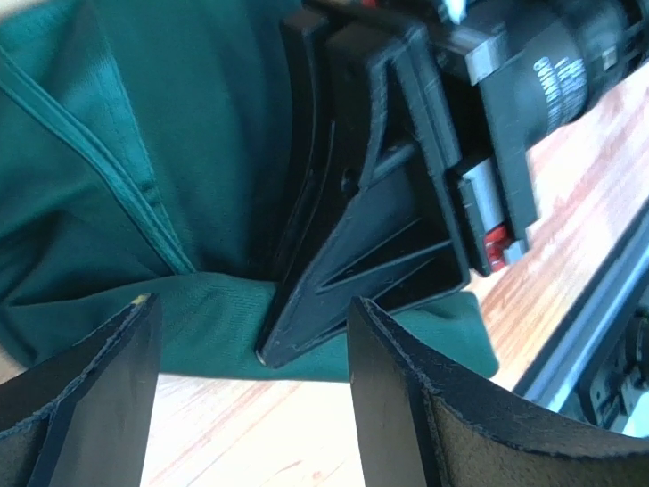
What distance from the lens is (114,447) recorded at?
0.10 meters

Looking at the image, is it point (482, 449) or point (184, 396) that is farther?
point (184, 396)

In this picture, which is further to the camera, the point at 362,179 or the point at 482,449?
the point at 362,179

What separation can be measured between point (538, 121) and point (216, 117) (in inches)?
4.42

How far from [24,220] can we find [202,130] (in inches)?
3.01

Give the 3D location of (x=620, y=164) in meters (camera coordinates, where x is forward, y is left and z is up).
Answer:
(0.519, -0.248, 0.067)

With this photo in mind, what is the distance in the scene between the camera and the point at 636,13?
7.32 inches

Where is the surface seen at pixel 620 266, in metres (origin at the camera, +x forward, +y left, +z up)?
(0.506, -0.240, -0.019)

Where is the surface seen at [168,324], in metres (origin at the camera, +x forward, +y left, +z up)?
(0.194, 0.054, -0.028)

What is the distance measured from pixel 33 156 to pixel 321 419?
165 mm

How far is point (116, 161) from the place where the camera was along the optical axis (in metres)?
0.18

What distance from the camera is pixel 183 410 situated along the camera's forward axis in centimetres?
20.8

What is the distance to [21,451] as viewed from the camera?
5.9 cm

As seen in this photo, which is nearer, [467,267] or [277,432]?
[467,267]

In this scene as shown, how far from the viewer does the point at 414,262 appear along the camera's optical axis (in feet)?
0.69

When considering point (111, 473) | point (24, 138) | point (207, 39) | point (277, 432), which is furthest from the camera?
point (277, 432)

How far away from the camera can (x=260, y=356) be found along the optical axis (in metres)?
0.21

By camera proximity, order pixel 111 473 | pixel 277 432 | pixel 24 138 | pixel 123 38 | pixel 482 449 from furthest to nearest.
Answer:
pixel 277 432 → pixel 123 38 → pixel 24 138 → pixel 111 473 → pixel 482 449

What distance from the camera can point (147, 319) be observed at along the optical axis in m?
0.13

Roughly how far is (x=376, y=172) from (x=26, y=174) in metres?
0.10

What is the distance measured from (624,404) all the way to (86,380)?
1.609 feet

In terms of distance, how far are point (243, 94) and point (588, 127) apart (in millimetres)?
338

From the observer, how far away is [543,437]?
0.230 feet
